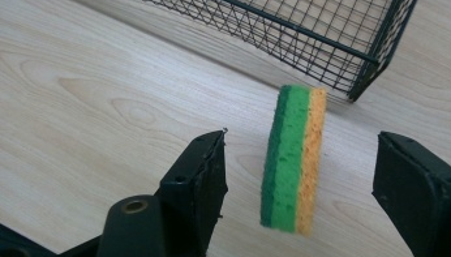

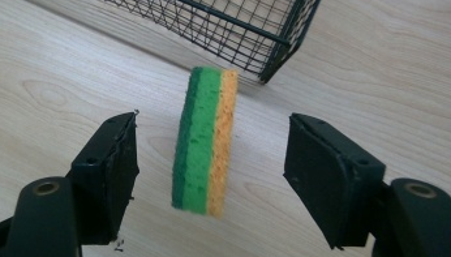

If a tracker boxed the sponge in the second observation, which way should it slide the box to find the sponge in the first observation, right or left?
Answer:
right
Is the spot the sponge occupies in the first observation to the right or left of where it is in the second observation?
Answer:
right
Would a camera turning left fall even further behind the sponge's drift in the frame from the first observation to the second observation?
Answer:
no
